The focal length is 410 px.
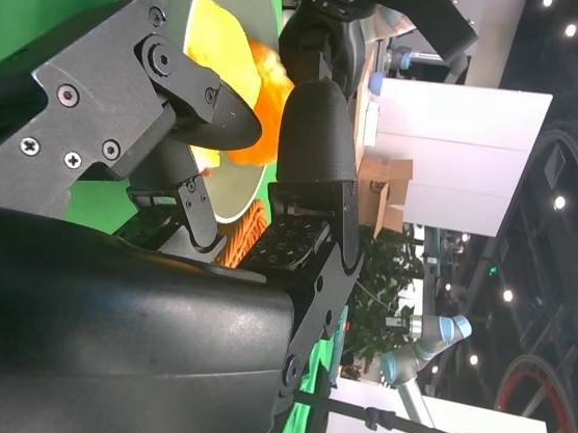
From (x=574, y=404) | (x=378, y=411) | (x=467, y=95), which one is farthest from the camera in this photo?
(x=574, y=404)

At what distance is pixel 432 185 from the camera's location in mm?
2593

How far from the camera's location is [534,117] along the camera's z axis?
7.149 ft

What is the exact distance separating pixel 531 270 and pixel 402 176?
10.077 feet

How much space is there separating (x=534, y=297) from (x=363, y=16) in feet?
15.996

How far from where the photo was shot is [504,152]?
2.350m

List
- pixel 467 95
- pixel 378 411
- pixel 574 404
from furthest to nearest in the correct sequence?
pixel 574 404, pixel 467 95, pixel 378 411

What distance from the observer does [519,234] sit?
466.8 cm

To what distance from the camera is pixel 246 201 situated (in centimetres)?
33.3

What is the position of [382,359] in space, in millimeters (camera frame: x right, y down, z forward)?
(354, 544, 1542)

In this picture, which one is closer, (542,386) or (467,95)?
(467,95)

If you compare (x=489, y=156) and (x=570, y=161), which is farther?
(x=570, y=161)

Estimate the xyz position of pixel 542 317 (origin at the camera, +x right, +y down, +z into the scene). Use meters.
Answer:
(2.617, 1.044, 4.116)

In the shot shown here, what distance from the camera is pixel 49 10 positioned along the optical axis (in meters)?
0.233

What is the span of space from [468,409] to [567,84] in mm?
3956

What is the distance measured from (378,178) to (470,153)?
0.589 meters

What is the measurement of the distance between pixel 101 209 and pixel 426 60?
276.3cm

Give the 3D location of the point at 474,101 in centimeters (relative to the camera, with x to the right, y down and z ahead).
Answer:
(103.6, -64.4, 220.1)

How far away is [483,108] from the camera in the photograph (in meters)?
2.214

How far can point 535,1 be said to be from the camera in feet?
13.935

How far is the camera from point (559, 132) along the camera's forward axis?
4.063 m

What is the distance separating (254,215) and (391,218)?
2.188m

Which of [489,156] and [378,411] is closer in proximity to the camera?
[378,411]
